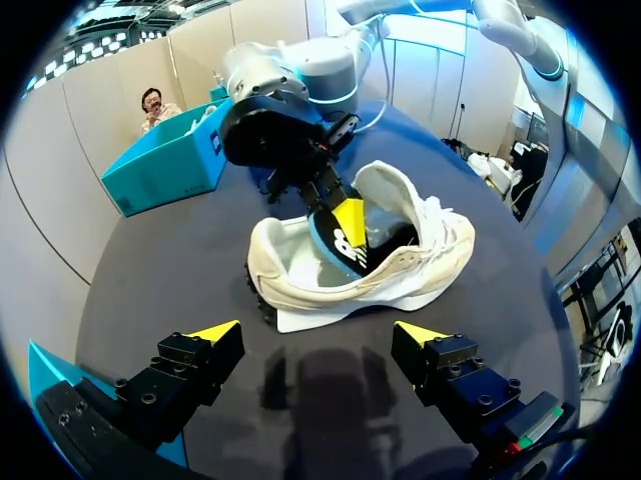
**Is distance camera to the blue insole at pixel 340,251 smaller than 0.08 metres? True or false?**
False

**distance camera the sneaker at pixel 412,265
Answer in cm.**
17.6 centimetres

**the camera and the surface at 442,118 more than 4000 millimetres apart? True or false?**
False

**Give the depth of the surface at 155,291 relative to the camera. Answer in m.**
0.257 metres

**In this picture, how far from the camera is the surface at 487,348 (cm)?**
18.0 centimetres

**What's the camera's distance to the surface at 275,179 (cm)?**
21.9 centimetres

